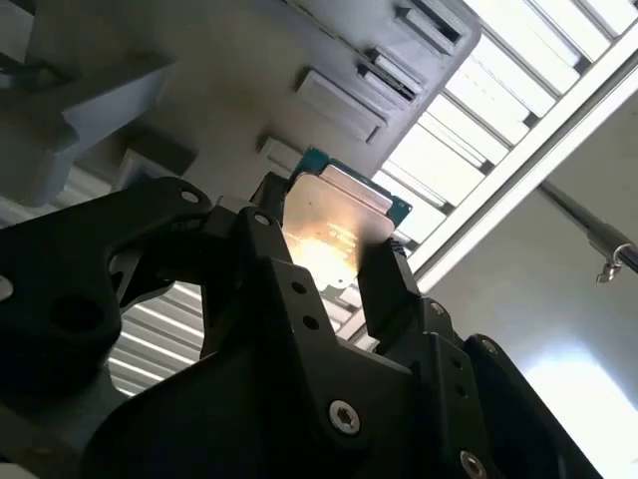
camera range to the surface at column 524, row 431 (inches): 3.6
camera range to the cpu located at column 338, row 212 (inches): 5.4
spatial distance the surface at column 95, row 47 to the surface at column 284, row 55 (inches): 4.4
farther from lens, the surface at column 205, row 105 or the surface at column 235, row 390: surface at column 205, row 105
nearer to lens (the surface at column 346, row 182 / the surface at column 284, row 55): surface at column 346, row 182
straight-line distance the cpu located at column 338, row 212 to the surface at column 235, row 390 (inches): 3.2
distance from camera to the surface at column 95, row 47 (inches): 9.0
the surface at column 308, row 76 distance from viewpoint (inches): 9.0
